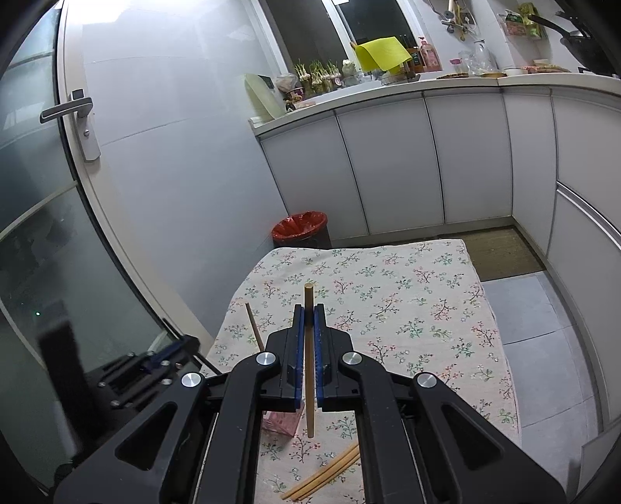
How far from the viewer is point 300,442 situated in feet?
0.942

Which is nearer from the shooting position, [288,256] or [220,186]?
[288,256]

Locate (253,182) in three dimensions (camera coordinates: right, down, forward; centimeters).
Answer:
(-25.5, -31.4, 101.4)

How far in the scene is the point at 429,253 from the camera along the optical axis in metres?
0.563

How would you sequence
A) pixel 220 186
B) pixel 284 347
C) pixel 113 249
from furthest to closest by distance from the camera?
pixel 220 186
pixel 113 249
pixel 284 347

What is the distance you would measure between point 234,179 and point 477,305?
0.912 m

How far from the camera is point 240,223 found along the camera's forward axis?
2.994 feet

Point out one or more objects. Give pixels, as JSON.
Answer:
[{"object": "wooden chopstick", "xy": [309, 387]}]

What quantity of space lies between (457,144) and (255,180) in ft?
3.055

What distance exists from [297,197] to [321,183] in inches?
5.93

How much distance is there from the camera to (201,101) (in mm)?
724

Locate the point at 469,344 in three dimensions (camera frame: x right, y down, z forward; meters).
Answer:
(0.276, 0.158, 0.325)

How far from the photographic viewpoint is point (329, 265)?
67.1 centimetres

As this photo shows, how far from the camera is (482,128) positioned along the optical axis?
741 millimetres

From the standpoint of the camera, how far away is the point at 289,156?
108.9 centimetres

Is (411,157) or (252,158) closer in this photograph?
(411,157)

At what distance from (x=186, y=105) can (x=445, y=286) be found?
38.47 inches

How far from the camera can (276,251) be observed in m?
0.772
